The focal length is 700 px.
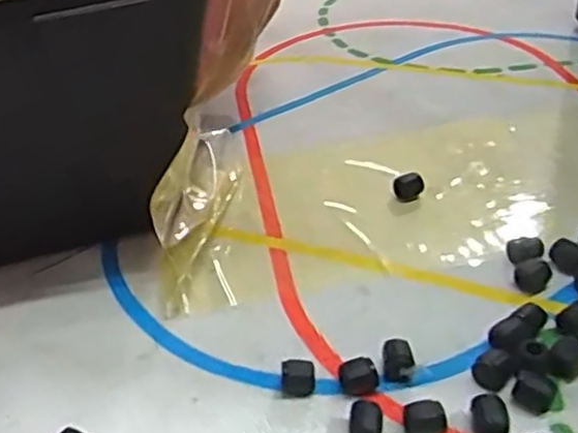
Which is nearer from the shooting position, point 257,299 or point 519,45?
point 257,299

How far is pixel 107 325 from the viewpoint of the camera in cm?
14.0

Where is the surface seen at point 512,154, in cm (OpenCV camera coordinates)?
(5.7, -1.6, 19.1)

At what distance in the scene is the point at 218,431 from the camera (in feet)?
0.396

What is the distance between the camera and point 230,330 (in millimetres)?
139

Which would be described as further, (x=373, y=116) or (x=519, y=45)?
(x=519, y=45)

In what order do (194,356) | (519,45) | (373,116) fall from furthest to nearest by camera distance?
1. (519,45)
2. (373,116)
3. (194,356)

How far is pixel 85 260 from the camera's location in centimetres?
15.6

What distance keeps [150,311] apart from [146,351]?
0.011m

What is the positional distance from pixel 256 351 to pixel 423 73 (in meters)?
0.130

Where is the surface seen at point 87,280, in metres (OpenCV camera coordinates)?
(-0.045, 0.014, 0.151)

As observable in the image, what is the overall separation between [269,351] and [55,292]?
50 mm

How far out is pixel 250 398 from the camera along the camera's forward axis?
4.97 inches

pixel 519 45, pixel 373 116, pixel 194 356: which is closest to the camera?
pixel 194 356

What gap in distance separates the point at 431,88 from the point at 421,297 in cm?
9.7

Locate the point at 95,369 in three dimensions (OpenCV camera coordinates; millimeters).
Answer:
(-37, 29, 130)

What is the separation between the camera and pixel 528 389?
124 millimetres

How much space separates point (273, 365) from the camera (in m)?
0.131

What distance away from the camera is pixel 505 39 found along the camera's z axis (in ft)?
0.824

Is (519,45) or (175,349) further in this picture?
(519,45)

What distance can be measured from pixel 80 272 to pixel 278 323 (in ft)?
0.156

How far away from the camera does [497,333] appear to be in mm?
133

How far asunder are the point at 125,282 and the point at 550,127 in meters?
0.125
